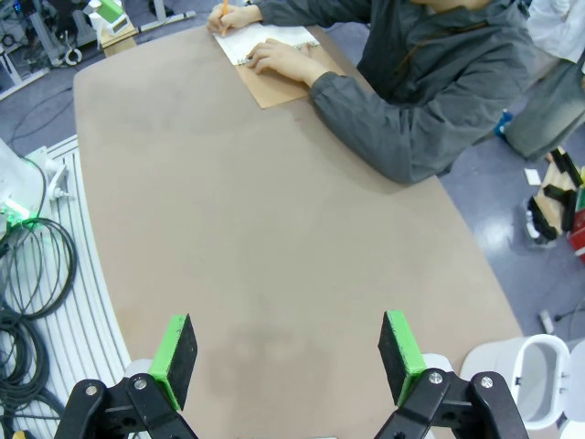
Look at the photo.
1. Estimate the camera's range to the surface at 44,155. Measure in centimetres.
64.5
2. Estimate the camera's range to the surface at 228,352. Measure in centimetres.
43.4
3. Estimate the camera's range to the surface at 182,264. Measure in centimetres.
47.3
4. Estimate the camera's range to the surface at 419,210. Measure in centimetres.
54.8
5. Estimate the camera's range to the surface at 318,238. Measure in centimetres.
51.1
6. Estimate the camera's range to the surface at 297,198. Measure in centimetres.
53.2
